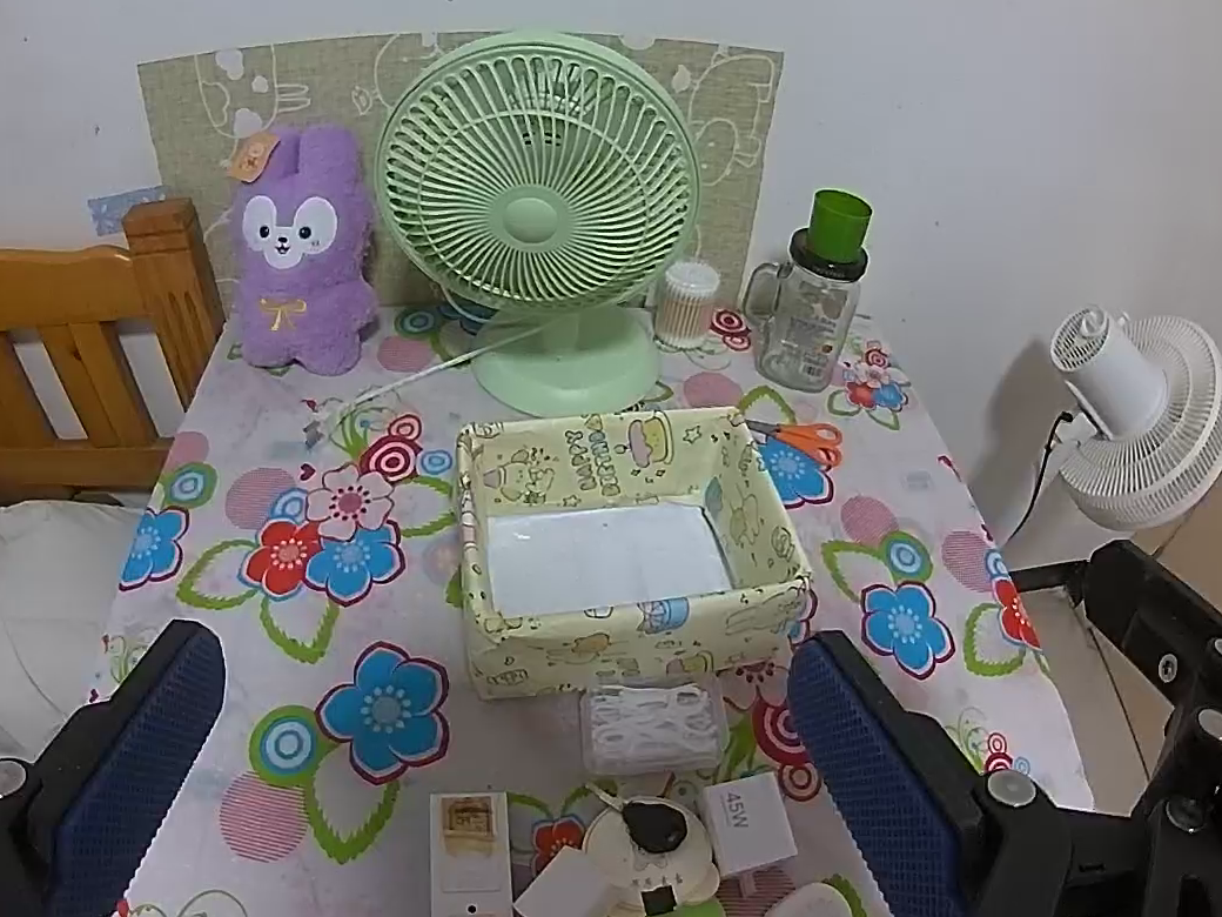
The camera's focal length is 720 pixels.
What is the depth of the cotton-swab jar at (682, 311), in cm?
70.4
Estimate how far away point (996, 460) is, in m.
0.951
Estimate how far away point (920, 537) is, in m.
0.520
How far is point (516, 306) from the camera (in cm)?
53.3
